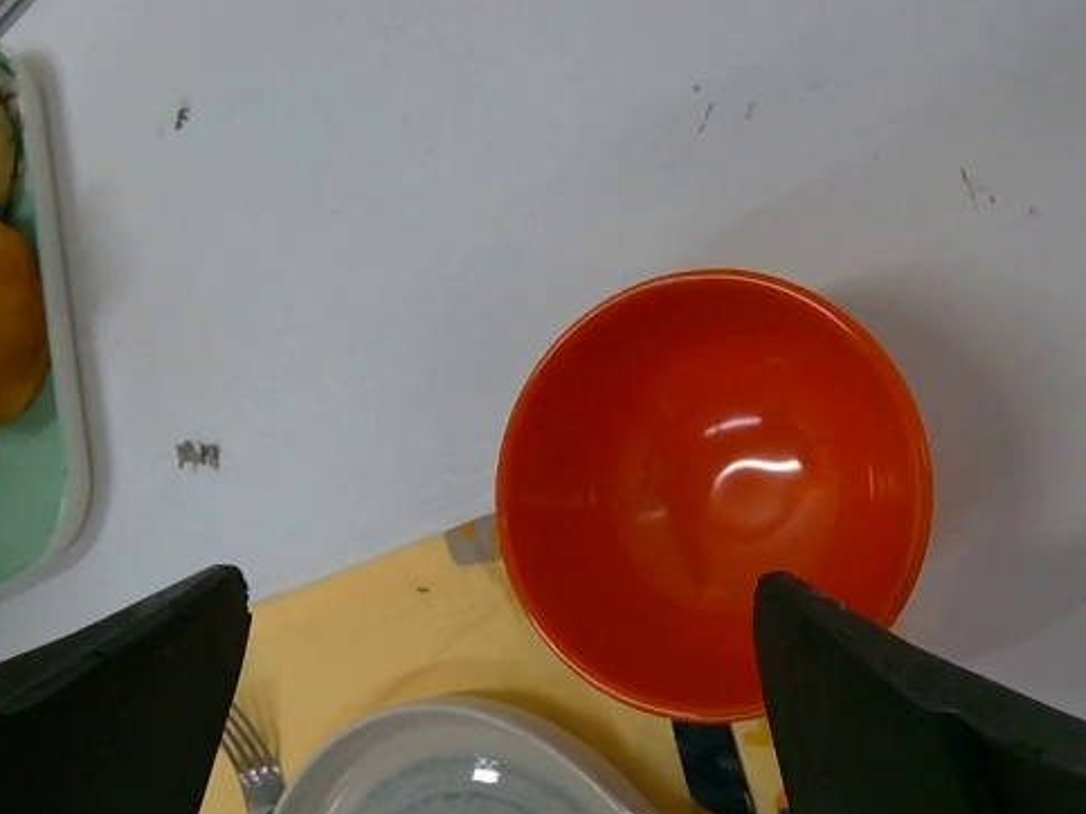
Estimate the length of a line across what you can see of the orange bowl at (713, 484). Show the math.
True size ≈ 11.0 cm
Edge pixels: (526, 614), (894, 363)
Size in pixels = √((894 - 526)² + (614 - 363)²) = 445 px
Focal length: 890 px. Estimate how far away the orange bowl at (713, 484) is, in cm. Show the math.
Depth = focal length × true size / size in pixels = 890 × 11.0 / 445 = 22.0 cm
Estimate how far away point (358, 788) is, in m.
0.32
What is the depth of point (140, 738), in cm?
11.3
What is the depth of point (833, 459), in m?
0.23
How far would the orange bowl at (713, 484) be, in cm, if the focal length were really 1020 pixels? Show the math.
Depth = focal length × true size / size in pixels = 1020 × 11.0 / 445 = 25.2 cm
